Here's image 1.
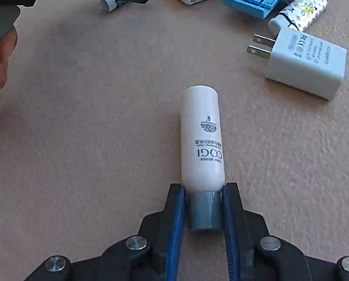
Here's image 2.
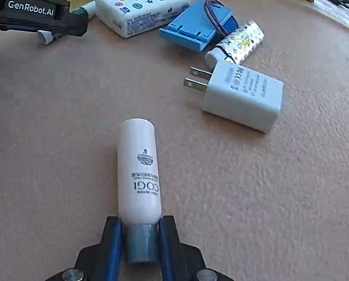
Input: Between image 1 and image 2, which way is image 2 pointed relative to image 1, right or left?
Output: Right
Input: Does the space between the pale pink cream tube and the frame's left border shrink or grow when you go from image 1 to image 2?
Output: Shrink
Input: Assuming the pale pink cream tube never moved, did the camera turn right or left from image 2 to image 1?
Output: Left
